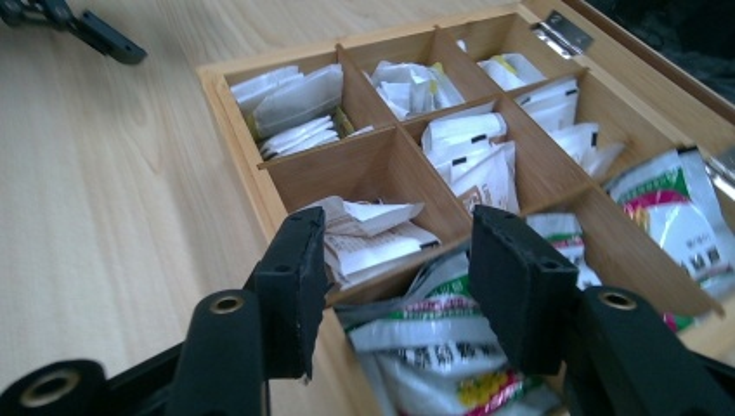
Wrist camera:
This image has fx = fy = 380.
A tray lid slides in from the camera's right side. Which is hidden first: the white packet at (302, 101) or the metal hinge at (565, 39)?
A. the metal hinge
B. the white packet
A
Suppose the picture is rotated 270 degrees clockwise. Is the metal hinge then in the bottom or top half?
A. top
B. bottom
A
